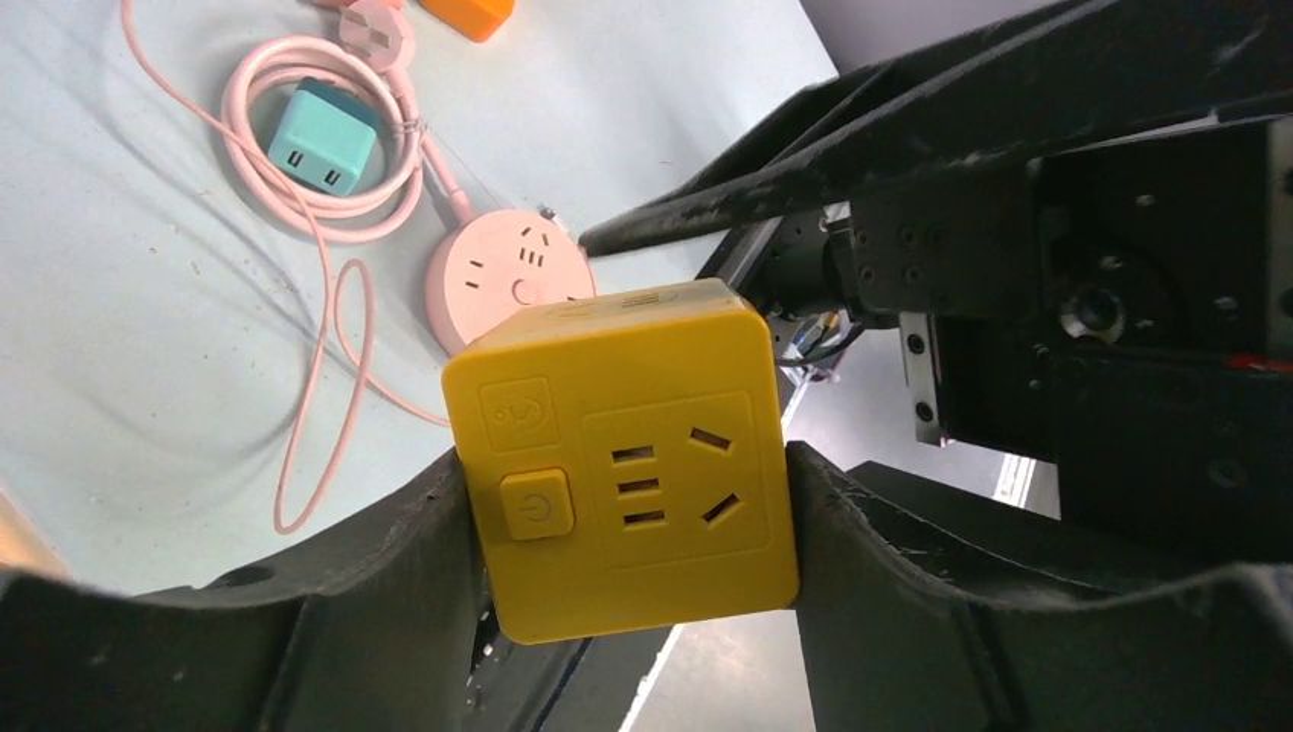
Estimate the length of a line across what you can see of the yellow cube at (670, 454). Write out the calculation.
True size ≈ 5.6 cm
Endpoints: (469, 484), (781, 438)
Apparent size = √((781 - 469)² + (484 - 438)²) = 315 px
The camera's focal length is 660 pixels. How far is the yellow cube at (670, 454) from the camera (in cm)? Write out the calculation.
Distance = focal length · true size / apparent size = 660 · 5.6 / 315 = 11.7 cm
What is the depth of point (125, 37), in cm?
30.0
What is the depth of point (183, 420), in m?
0.30
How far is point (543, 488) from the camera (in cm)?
11.5
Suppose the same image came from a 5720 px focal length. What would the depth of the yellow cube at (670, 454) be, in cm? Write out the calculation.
Distance = focal length · true size / apparent size = 5720 · 5.6 / 315 = 101.7 cm
